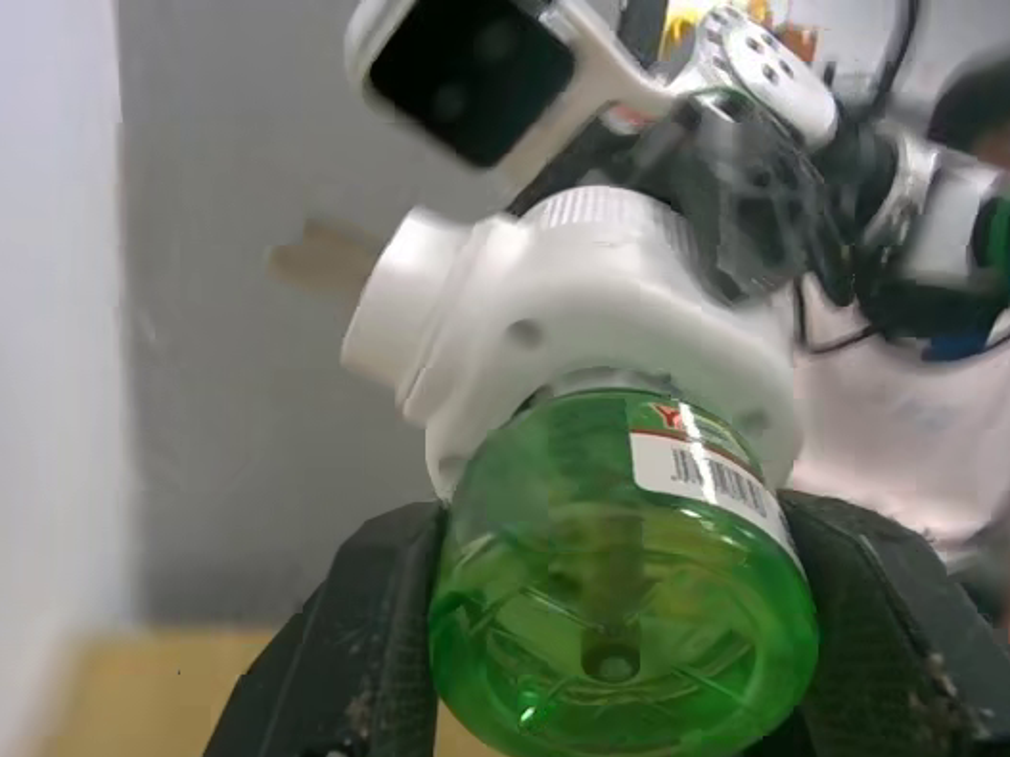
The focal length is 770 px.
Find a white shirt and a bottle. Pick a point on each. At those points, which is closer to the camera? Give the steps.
White shirt: pixel (970, 424), depth ≈ 93.5 cm
Bottle: pixel (616, 596), depth ≈ 7.8 cm
Comparison: 7.8 < 93.5
Closer to the camera: bottle
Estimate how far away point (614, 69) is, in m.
0.173
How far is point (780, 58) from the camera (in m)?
0.255
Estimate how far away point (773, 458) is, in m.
0.113
